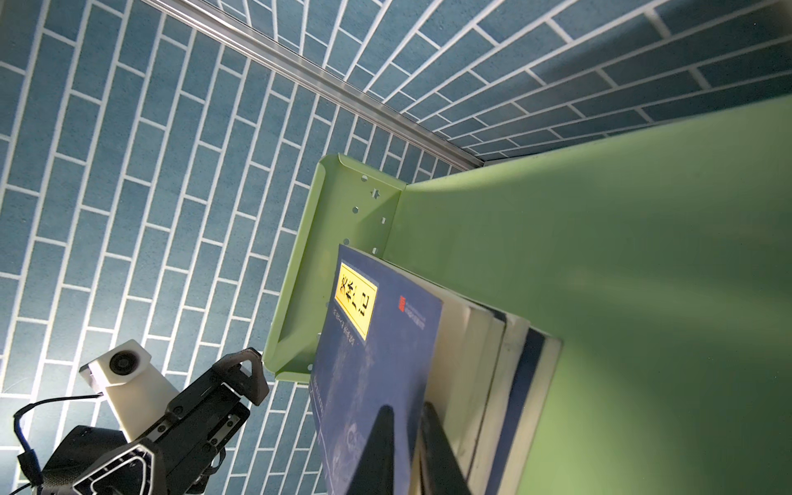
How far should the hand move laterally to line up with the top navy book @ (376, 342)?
0.012 m left
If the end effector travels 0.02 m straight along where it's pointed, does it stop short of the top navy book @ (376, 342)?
yes
